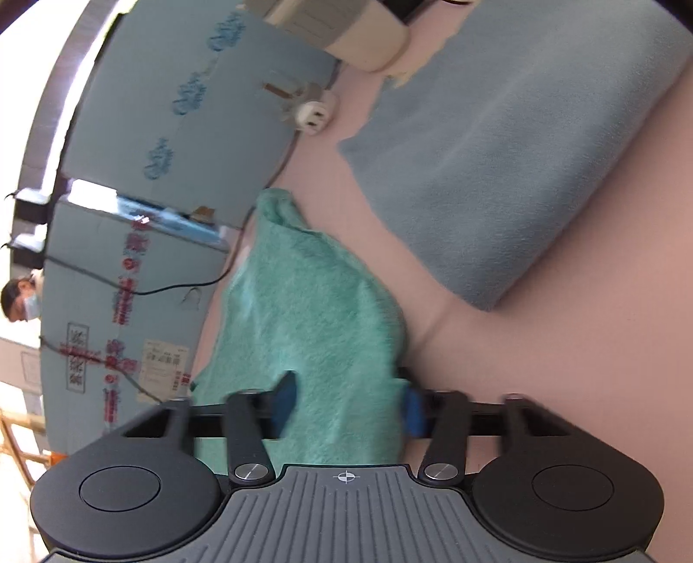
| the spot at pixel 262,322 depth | 27 cm |
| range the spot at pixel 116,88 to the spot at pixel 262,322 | 33 cm |
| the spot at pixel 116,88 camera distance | 24 cm |
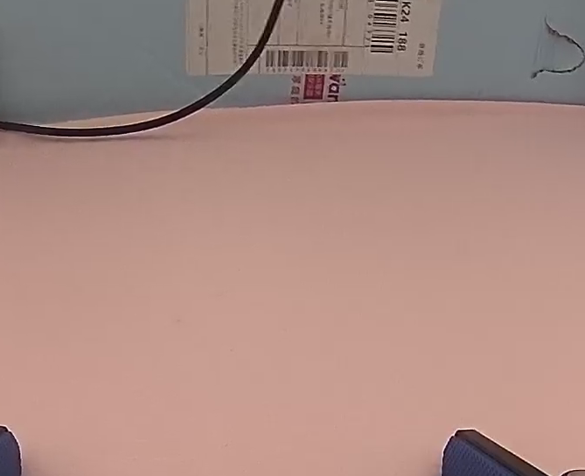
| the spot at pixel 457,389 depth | 17 cm |
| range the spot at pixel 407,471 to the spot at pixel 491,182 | 16 cm |
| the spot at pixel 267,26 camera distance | 27 cm |
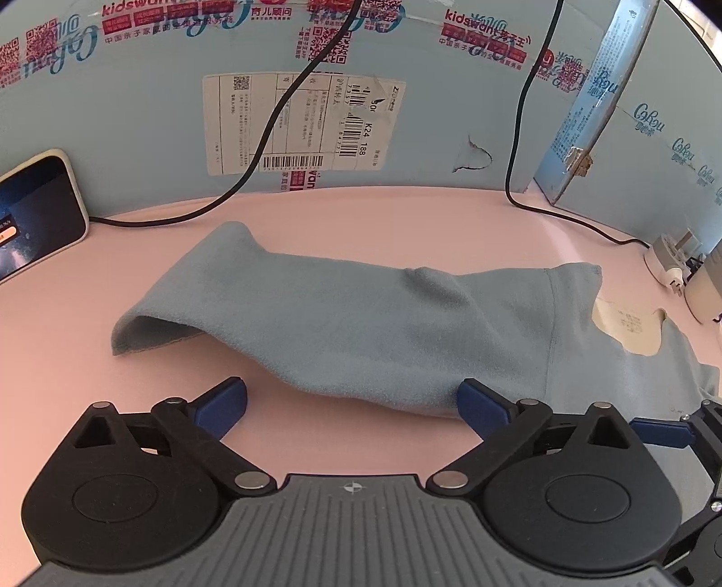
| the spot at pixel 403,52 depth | 16 cm |
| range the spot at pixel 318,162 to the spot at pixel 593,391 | 25 cm |
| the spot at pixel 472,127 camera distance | 22 cm |
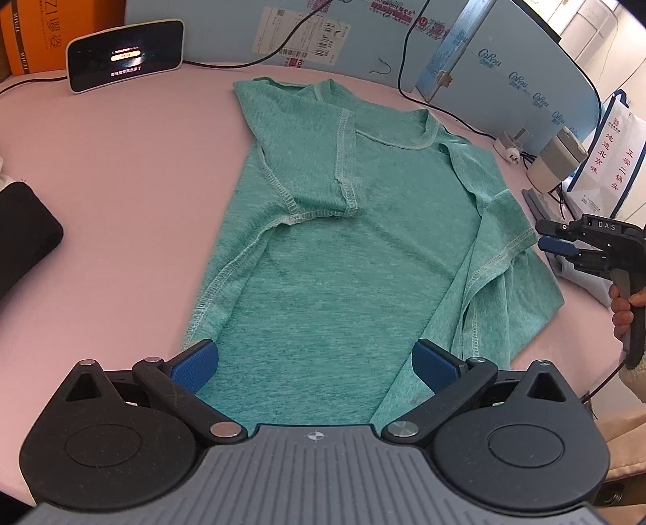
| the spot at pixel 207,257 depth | 19 cm |
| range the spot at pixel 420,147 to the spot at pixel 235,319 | 32 cm |
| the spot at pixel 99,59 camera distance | 21 cm |
